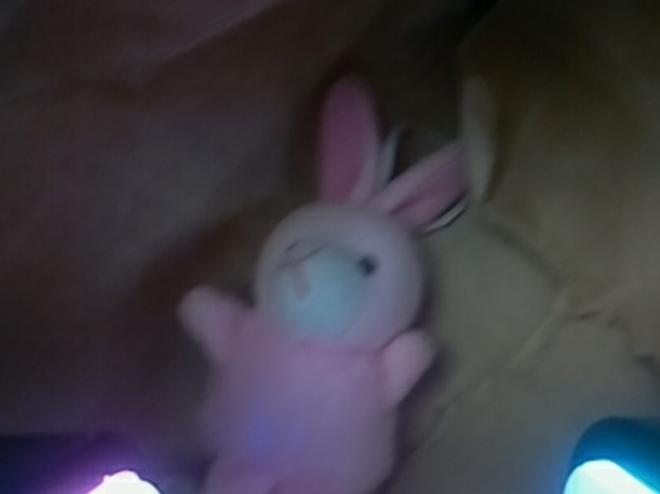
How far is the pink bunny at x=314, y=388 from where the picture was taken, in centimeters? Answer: 11 centimeters
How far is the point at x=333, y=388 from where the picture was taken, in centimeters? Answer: 11 centimeters
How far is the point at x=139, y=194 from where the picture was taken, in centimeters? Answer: 12 centimeters
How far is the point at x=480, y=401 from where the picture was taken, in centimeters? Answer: 14 centimeters
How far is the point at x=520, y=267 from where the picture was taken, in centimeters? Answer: 14 centimeters
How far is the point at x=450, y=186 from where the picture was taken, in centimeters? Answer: 14 centimeters
